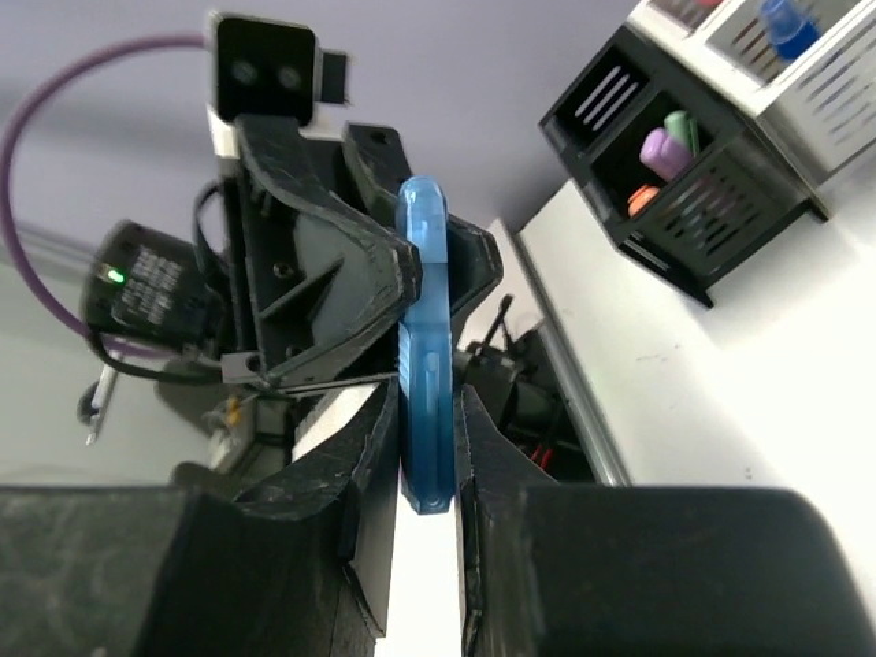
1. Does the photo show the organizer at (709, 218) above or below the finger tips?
In the photo, the organizer at (709, 218) is above the finger tips.
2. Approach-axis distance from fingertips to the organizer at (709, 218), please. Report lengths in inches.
Looks like 8.9 in.
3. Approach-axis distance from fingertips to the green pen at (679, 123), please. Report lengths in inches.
Looks like 10.7 in.
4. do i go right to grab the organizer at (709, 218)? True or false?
true
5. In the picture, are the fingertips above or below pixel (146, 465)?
In the picture, the fingertips are above pixel (146, 465).
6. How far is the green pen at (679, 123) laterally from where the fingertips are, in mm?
Should be 167 mm to the right.
